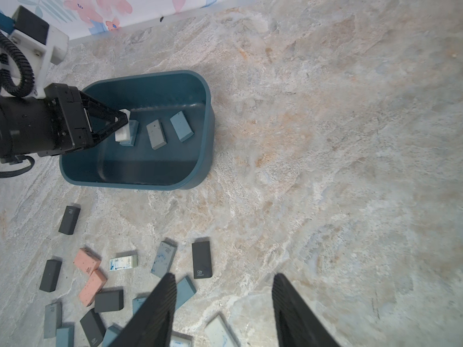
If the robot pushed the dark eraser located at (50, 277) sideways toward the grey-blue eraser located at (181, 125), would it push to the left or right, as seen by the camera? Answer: Right.
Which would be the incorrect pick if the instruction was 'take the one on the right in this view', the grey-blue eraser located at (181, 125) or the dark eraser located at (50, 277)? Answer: The dark eraser.
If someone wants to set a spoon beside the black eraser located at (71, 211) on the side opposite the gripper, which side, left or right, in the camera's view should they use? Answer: Left.
